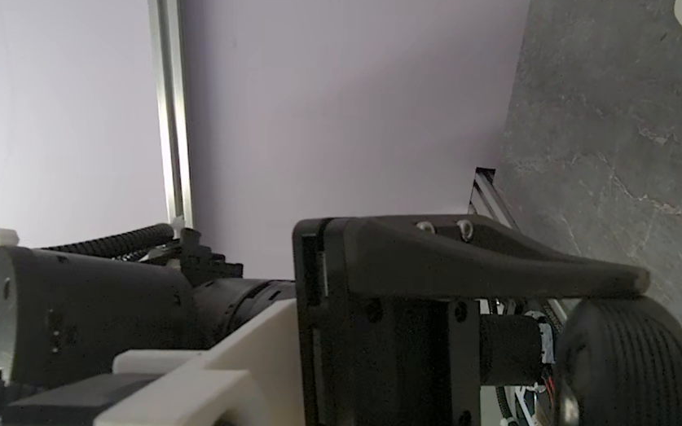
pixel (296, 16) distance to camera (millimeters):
657
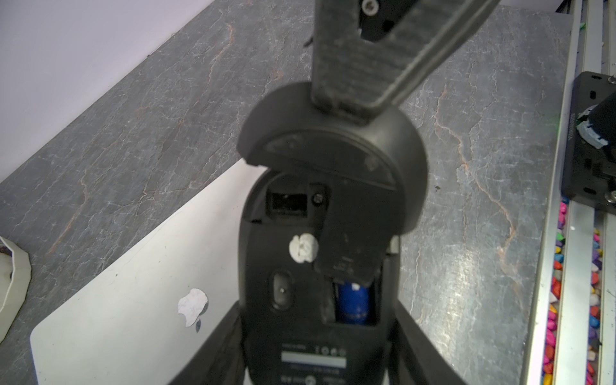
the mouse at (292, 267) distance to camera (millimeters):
68
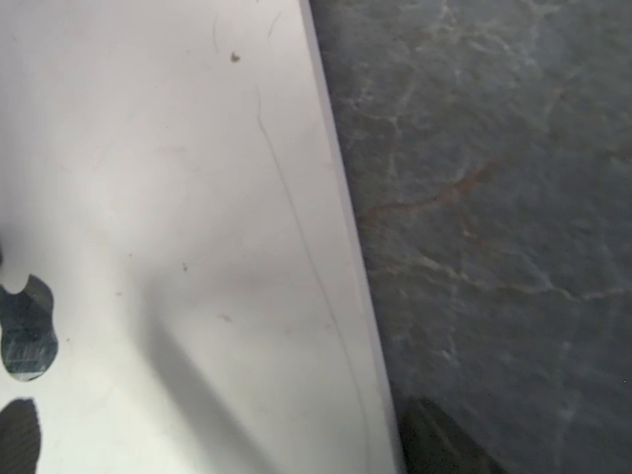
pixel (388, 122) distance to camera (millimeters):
106
